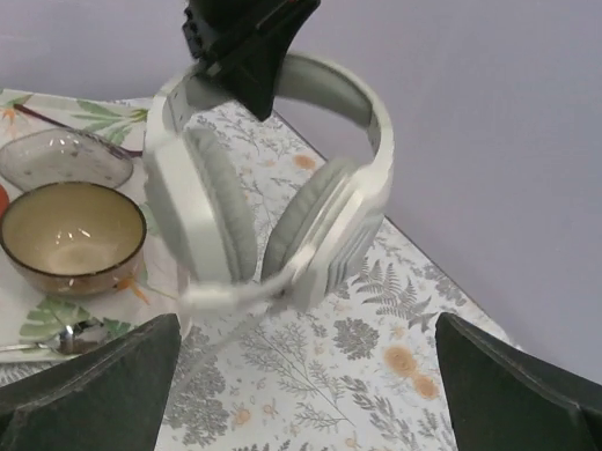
> distance left right from fingers to the spoon near (80,337) in m?
left 0.218 m
> distance left right from fingers to the dish near (72,237) in m?
left 0.258 m
> Please estimate how far the spoon near (80,337) lies ahead of the gripper tips along its pointing axis. Use m.
0.142 m
> How far is it, along the gripper's heading, from the fingertips to the dish near (72,237) in m?
0.256 m
